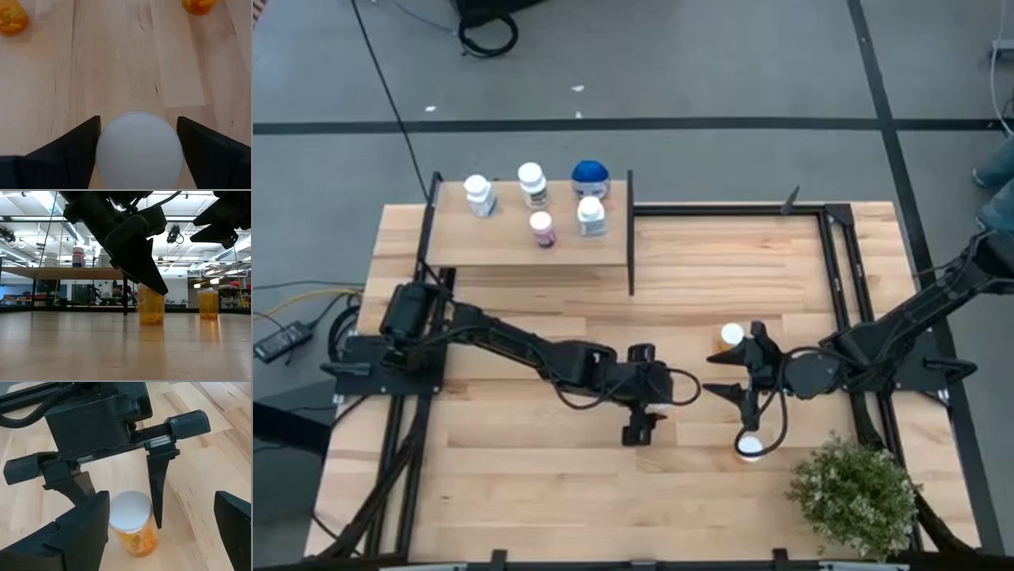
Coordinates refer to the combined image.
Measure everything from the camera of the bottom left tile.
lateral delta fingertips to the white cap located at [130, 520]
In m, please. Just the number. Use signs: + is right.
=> -0.023
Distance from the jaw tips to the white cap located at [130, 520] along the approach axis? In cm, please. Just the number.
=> 9.1
